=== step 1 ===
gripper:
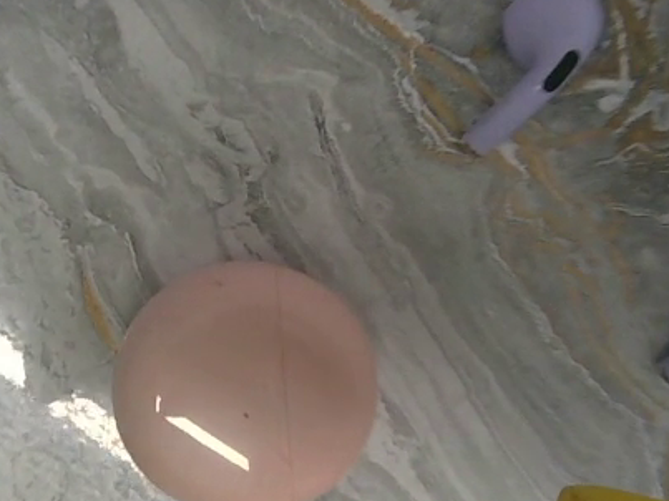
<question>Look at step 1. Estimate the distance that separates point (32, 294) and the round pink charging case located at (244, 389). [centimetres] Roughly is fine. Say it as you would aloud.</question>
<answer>five centimetres</answer>
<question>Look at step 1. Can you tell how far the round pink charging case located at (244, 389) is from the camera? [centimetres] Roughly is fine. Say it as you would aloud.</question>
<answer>eleven centimetres</answer>
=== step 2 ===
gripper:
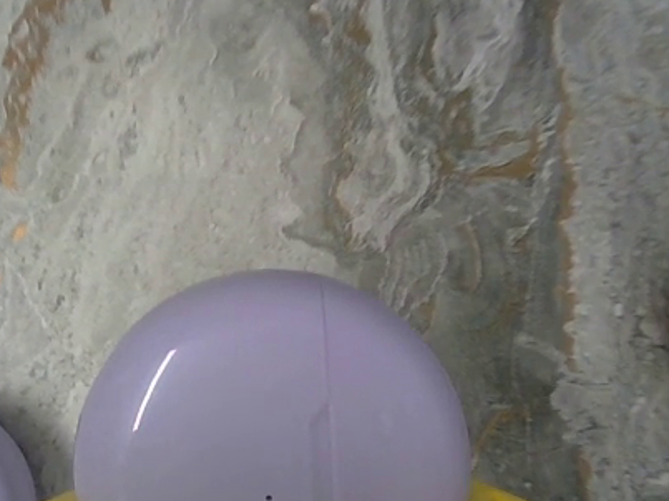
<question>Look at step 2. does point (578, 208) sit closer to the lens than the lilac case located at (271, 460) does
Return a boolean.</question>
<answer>false</answer>
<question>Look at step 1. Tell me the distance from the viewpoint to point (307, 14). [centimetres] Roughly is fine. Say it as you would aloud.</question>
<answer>twelve centimetres</answer>
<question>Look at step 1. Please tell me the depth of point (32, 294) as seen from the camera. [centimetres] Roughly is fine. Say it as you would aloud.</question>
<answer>twelve centimetres</answer>
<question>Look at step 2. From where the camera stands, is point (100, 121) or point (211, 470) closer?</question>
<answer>point (211, 470)</answer>
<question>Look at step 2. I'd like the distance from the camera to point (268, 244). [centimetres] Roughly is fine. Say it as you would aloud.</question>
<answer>fifteen centimetres</answer>
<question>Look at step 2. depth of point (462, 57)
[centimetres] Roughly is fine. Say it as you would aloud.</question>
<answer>sixteen centimetres</answer>
